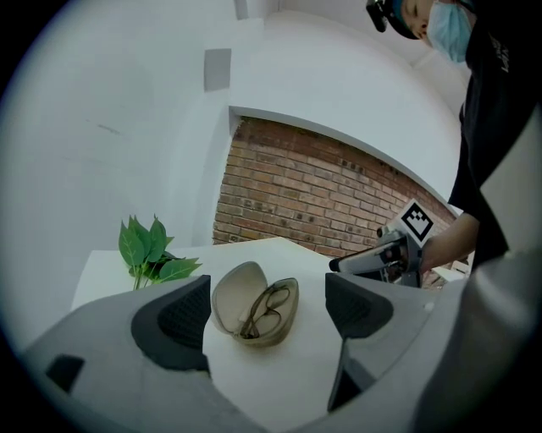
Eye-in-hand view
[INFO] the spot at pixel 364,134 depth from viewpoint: 22.5 in.
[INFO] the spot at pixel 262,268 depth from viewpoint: 14.6 in.
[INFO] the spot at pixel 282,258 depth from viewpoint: 18.9 in.
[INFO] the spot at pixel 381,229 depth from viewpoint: 8.2 in.
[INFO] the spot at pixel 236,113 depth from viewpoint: 24.5 in.
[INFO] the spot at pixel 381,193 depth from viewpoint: 30.0 in.
